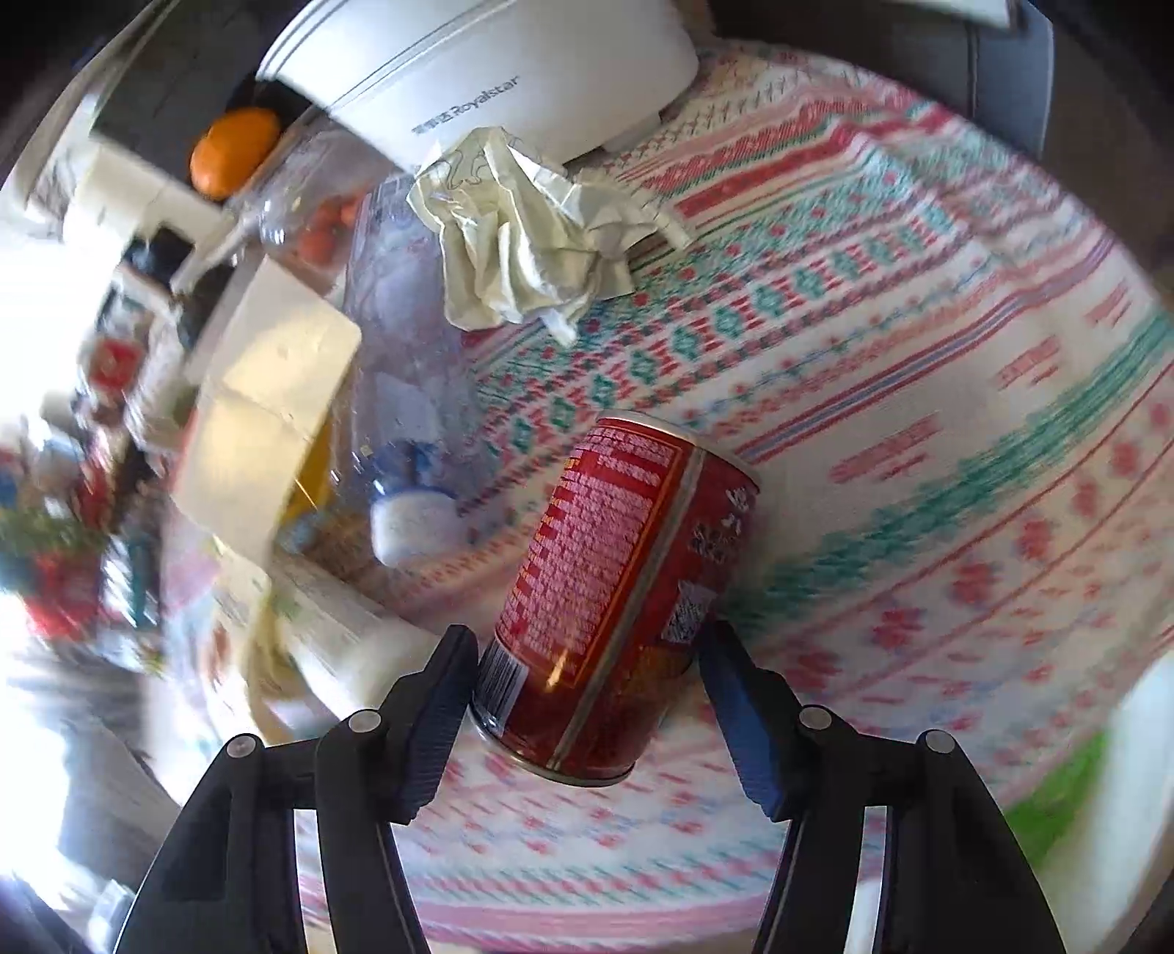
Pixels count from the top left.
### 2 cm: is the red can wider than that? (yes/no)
yes

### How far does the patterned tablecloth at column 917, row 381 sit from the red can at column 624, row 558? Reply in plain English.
The 3D distance between the red can and the patterned tablecloth comes to 11.2 cm.

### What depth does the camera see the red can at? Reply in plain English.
The camera is separated from the red can by 9.5 cm.

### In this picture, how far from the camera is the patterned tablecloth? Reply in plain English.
The picture puts the patterned tablecloth at a depth of 11.2 cm.

